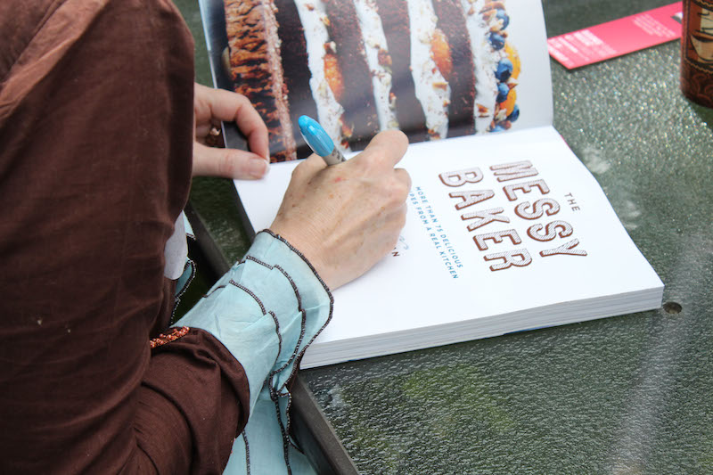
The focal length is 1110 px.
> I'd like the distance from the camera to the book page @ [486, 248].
29 inches
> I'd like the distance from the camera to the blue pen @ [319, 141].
30 inches
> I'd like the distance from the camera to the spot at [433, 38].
34 inches
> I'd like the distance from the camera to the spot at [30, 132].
21 inches
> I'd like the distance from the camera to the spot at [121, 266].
22 inches
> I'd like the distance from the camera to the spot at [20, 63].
21 inches
